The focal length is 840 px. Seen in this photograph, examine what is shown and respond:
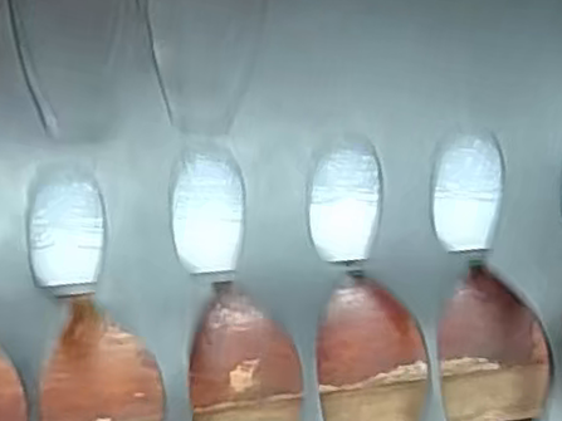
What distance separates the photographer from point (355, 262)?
48.5 centimetres

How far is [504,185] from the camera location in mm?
485

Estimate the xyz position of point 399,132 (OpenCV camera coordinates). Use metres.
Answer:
(0.069, -0.044, 0.486)

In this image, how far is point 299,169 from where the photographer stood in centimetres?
48.4

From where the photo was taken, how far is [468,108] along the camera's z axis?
1.600 ft

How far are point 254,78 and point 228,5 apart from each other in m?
0.043

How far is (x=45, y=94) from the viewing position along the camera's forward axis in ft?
1.580

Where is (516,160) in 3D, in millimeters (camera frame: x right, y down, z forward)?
(137, -28, 485)

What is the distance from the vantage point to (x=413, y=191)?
48.5 centimetres

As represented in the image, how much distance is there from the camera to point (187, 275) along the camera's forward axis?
0.481 meters

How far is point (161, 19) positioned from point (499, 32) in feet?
0.629

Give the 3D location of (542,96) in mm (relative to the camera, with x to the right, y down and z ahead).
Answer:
(153, -65, 487)

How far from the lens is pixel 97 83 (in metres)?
0.483

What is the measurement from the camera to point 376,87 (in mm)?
486
